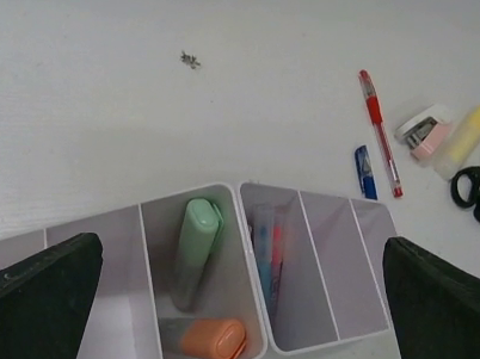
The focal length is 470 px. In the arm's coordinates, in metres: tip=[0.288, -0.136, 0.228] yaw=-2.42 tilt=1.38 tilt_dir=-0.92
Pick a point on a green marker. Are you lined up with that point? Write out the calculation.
Green marker: at (196, 247)
Going straight down, the gripper lands at: (151, 349)
Gap right in the image ≈ 0.008 m
Gap up in the image ≈ 0.041 m
Image right, in the arm's axes = (cos(yaw), sin(yaw)) = (cos(-2.42), sin(-2.42)) = (-0.751, -0.661)
Image up, in the arm's axes = (-sin(yaw), cos(yaw)) = (0.661, -0.751)
Move = gap right × image right + gap up × image up = 0.008 × (-0.751, -0.661) + 0.041 × (0.661, -0.751) = (0.021, -0.036) m
New position = tip + move = (0.288, -0.136) + (0.021, -0.036) = (0.309, -0.172) m
Length of the move = √(0.021² + (-0.036)²) = 0.042 m
Lined up (within 0.02 m)? 0.042 ≥ 0.02, so no
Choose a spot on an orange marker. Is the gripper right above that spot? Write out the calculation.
Orange marker: at (211, 338)
Going straight down, the gripper lands at: (151, 349)
Gap right in the image ≈ 0.017 m
Gap up in the image ≈ -0.011 m, after correcting for the viewing angle (in raw pixels, the point is above the landing spot)
Image right, in the arm's axes = (cos(yaw), sin(yaw)) = (cos(-2.42), sin(-2.42)) = (-0.751, -0.661)
Image up, in the arm's axes = (-sin(yaw), cos(yaw)) = (0.661, -0.751)
Move = gap right × image right + gap up × image up = 0.017 × (-0.751, -0.661) + (-0.011) × (0.661, -0.751) = (-0.020, -0.003) m
New position = tip + move = (0.288, -0.136) + (-0.020, -0.003) = (0.268, -0.139) m
Length of the move = √((-0.020)² + (-0.003)²) = 0.02022 m
Lined up (within 0.02 m)? 0.02022 ≥ 0.02, so no
